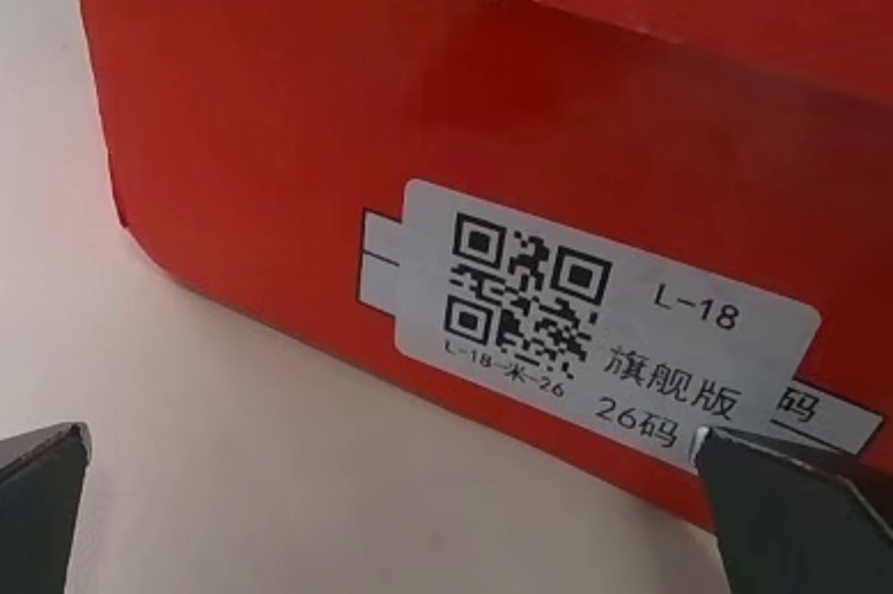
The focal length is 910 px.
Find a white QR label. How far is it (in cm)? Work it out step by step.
Location: (595, 319)
Opposite edges: (396, 270), (782, 398)
Size in pixels = √((782 - 396)² + (398 - 270)²) = 407 px
Real size ≈ 4.9 cm
Distance from the camera = focal length × real size / size in pixels = 910 × 4.9 / 407 = 11.0 cm
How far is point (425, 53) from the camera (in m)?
0.096
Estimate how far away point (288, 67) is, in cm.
10.7
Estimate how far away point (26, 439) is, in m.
0.097
